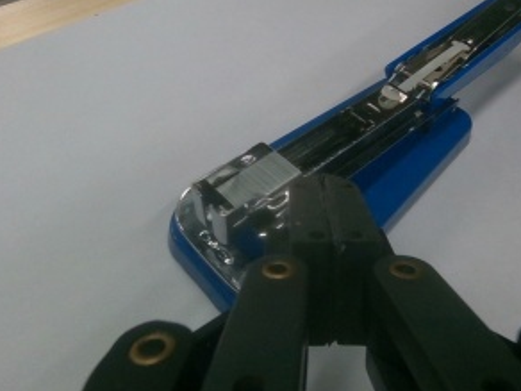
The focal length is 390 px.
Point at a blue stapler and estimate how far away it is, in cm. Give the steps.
Position in the image: (382, 141)
Endpoints: (349, 99), (412, 199)
Apparent span = sqrt((412 - 349)^2 + (199 - 99)^2) = 118 px
Physical span ≈ 4.4 cm
Distance = focal length * physical span / apparent span = 390 * 4.4 / 118 = 14.5 cm
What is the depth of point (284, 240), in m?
0.085
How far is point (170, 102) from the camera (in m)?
0.188
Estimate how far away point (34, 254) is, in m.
0.134
